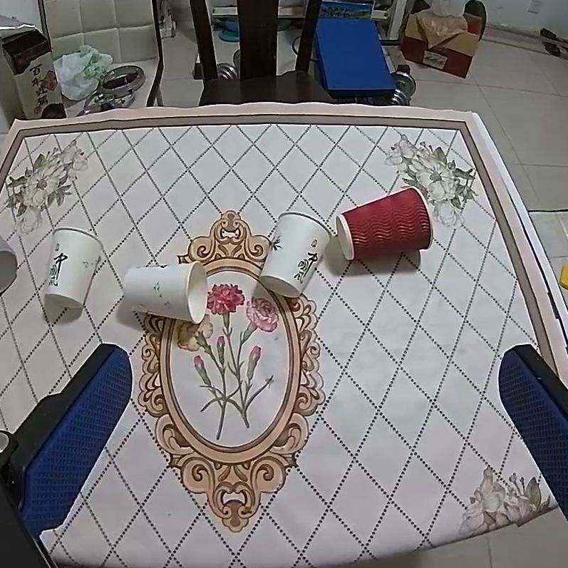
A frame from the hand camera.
[request] Check whether the red ribbed cup @ (395,224) measures more than 1.8 inches from side to side. (Y/N)
[reply] Y
[request] What's the distance to the red ribbed cup @ (395,224) from the camera position?
[reply] 21.5 inches
[request] check: width of the white paper cup @ (301,237) < 1.6 inches? (Y/N)
[reply] N
